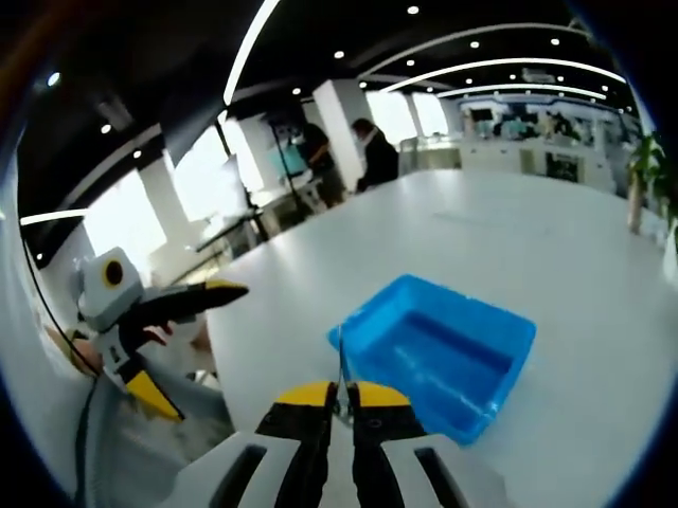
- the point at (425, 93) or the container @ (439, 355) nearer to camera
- The container @ (439, 355)
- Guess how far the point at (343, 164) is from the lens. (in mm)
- 3918 mm
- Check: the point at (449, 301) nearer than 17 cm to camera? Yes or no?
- No
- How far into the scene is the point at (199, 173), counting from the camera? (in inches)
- 127 in
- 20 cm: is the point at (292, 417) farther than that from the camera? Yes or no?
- No
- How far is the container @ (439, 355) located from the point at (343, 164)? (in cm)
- 426 cm
